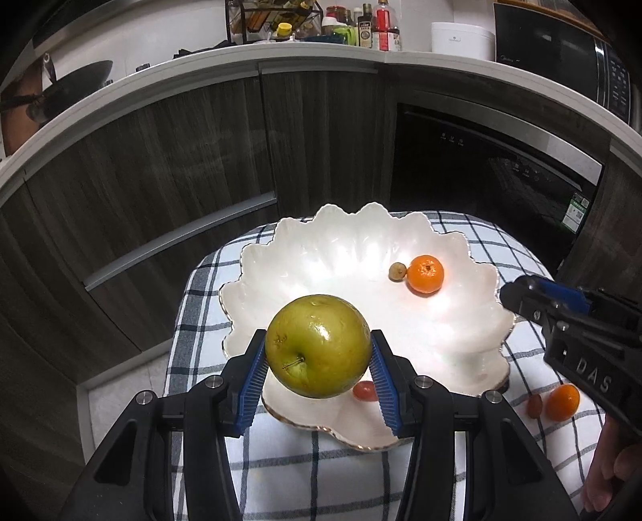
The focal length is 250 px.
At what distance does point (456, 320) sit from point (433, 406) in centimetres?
22.0

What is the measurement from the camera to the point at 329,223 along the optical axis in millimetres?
315

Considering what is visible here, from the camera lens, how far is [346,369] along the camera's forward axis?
9.0cm

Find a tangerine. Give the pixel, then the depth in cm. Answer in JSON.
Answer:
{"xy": [425, 273], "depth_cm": 26.4}

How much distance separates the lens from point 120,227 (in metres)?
0.426

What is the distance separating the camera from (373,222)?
31.8 centimetres

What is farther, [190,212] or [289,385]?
[190,212]

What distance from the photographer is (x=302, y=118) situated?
0.525 m

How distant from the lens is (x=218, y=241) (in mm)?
610

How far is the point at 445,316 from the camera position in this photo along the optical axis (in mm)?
256

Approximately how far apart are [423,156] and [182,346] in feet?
2.386

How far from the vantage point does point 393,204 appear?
2.699 ft

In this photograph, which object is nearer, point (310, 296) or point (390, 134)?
point (310, 296)

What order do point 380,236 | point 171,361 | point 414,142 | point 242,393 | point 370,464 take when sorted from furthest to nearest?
1. point 414,142
2. point 380,236
3. point 171,361
4. point 370,464
5. point 242,393

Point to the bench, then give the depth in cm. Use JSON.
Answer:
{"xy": [305, 481], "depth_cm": 15.1}

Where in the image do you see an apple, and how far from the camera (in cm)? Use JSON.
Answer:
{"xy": [318, 346], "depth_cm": 8.9}

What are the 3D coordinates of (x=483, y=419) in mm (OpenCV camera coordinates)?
(52, 46, 54)

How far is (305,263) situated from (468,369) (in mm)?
221

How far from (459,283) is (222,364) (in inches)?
11.20

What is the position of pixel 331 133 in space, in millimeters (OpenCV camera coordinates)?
(37, -382, 595)

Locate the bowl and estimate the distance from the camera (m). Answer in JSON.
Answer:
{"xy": [353, 257], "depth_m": 0.321}
